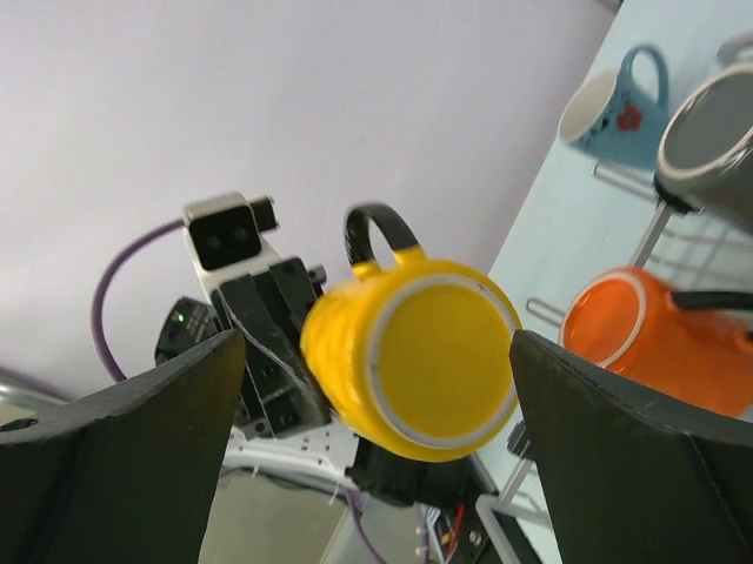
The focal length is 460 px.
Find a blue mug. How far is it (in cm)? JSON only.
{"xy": [613, 122], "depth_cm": 44.4}
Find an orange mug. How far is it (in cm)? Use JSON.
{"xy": [660, 335], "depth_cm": 26.0}
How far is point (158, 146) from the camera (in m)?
0.726
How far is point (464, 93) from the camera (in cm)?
78.1
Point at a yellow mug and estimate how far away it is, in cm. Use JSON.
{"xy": [406, 343], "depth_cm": 17.6}
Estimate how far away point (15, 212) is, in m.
0.717
